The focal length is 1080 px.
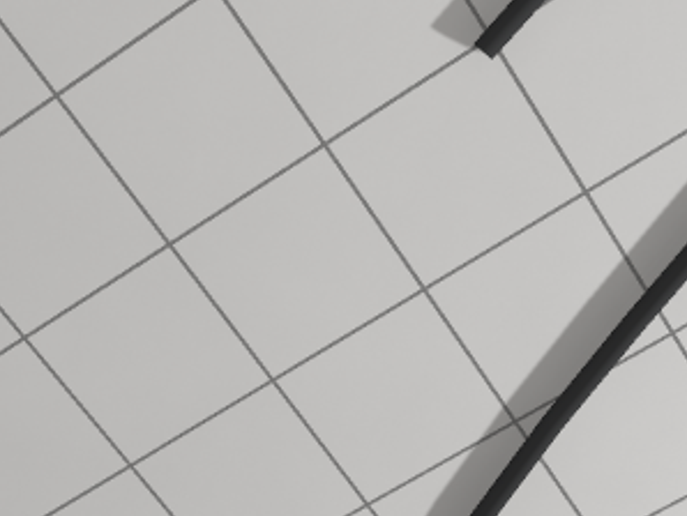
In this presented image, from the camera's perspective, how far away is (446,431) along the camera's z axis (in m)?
0.20

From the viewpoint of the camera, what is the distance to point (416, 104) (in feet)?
0.59

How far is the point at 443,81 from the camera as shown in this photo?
17.9cm

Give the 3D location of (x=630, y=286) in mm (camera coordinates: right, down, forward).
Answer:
(50, 5, 196)

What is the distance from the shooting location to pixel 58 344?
19.2cm

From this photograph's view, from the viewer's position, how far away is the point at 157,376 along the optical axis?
0.643ft

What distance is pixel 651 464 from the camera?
210 mm

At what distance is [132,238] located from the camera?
185mm

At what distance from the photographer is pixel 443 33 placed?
0.18 m

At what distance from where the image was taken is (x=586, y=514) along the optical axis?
0.21 meters
